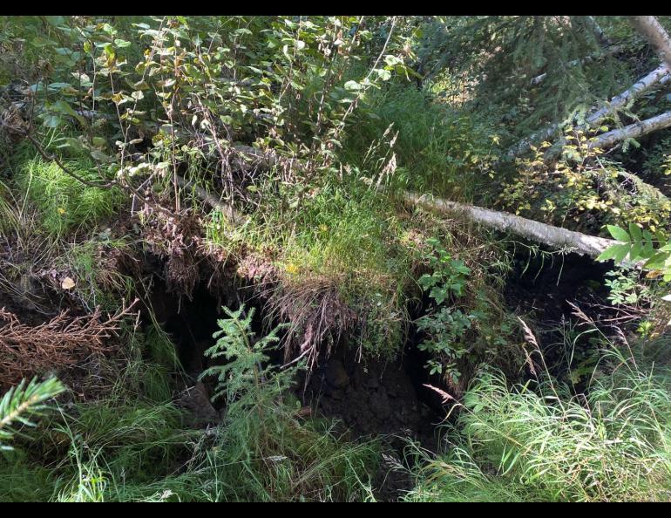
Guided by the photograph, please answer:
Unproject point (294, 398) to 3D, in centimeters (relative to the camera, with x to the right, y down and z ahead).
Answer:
(-25, 85, 293)

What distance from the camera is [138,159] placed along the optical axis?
2.93 meters

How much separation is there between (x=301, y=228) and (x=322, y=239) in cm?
16

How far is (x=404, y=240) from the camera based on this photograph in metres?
3.19

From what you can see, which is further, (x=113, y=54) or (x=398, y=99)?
(x=398, y=99)

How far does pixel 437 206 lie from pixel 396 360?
114cm

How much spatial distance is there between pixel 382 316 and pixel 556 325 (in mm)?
1515

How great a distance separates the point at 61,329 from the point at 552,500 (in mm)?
2665

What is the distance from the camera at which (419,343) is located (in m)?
3.36

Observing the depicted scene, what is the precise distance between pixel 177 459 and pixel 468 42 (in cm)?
340

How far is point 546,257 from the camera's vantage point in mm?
3930

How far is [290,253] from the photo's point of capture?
3.05m

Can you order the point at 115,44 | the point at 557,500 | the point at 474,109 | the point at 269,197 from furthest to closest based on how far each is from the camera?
the point at 474,109, the point at 269,197, the point at 115,44, the point at 557,500

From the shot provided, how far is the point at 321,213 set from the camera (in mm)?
3154

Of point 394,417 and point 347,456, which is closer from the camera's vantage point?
point 347,456

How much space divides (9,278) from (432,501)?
2626mm

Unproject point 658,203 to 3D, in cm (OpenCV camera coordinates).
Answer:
(213, -37, 318)

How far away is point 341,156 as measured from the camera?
135 inches

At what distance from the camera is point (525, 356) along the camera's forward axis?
3221mm

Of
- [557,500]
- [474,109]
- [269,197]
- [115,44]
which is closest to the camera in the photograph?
[557,500]

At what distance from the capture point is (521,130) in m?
3.50

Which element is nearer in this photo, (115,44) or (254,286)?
(115,44)

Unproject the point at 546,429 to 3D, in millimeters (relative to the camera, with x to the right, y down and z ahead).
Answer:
(1094, 882, 2490)
